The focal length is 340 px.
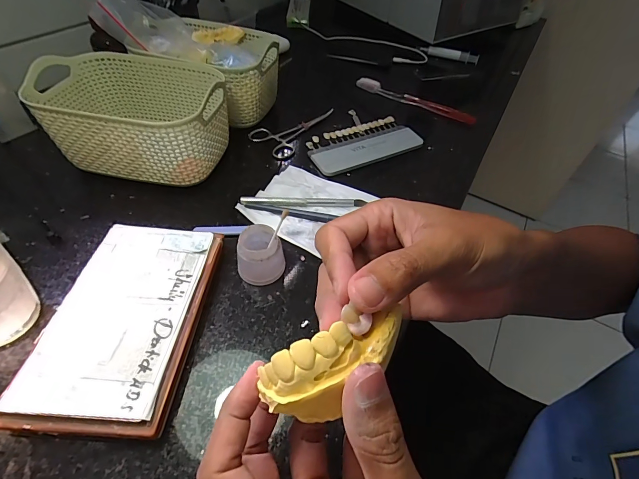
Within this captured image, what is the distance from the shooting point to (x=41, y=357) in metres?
0.228

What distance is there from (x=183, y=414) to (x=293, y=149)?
0.294 m

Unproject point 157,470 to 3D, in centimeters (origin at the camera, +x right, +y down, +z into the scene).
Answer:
(-9.4, 13.5, 21.1)

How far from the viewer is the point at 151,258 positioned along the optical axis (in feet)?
0.918

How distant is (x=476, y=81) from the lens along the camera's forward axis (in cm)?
62.2

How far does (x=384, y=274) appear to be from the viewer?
14.8 centimetres

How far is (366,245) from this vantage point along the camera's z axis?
0.193 meters

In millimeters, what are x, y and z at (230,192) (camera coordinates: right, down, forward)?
(-93, -51, 362)

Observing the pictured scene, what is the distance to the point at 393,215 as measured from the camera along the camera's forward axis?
189 millimetres

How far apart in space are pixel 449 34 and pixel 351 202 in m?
0.533

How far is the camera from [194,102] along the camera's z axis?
39.8cm

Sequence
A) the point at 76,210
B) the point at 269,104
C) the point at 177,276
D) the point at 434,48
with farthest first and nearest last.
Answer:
1. the point at 434,48
2. the point at 269,104
3. the point at 76,210
4. the point at 177,276

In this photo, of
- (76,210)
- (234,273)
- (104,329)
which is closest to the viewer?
(104,329)

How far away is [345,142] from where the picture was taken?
42.0 centimetres

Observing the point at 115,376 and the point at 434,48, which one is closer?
the point at 115,376

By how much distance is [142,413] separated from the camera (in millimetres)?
211

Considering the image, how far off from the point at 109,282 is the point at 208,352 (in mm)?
91

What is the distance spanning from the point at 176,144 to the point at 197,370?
0.195 meters

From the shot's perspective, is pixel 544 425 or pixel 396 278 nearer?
pixel 396 278

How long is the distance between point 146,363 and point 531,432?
330 mm

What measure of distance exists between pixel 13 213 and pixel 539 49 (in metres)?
1.267

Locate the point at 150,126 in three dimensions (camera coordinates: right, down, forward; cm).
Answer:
(-14.5, -9.8, 29.5)

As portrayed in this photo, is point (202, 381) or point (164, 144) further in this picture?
point (164, 144)
